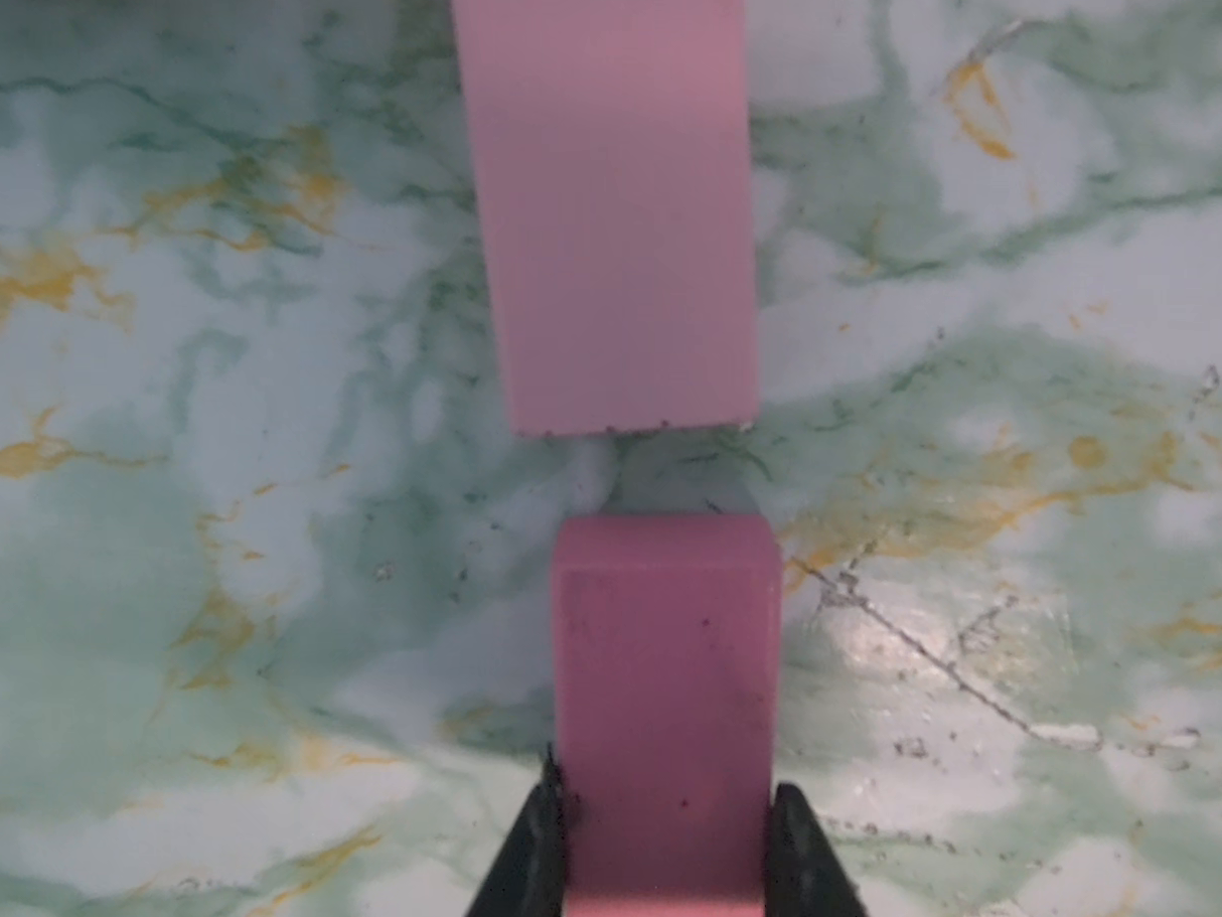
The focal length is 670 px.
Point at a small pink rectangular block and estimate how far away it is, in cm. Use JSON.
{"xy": [665, 585], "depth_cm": 8.0}
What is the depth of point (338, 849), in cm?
11.2
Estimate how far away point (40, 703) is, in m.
0.106
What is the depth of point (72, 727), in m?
0.107
